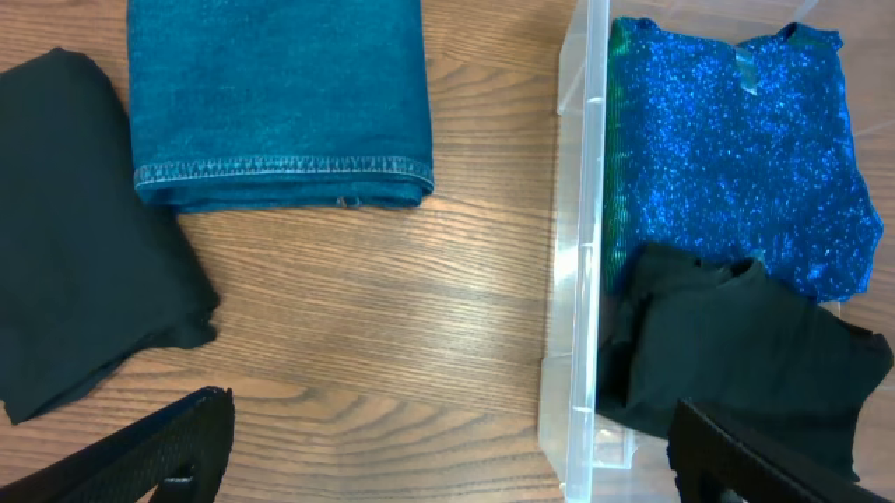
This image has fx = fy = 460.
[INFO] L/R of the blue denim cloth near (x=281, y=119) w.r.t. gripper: Left.
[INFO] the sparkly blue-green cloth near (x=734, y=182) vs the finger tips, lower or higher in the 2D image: Higher.
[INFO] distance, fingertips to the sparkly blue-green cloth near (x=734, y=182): 33.1 centimetres.
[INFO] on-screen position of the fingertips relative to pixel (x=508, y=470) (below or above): Above.
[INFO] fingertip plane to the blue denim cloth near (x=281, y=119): 24.8 centimetres.
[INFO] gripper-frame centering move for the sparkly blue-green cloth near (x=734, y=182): Right: 21.1 centimetres, then down: 2.8 centimetres.
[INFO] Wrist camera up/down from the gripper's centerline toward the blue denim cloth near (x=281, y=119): Up.
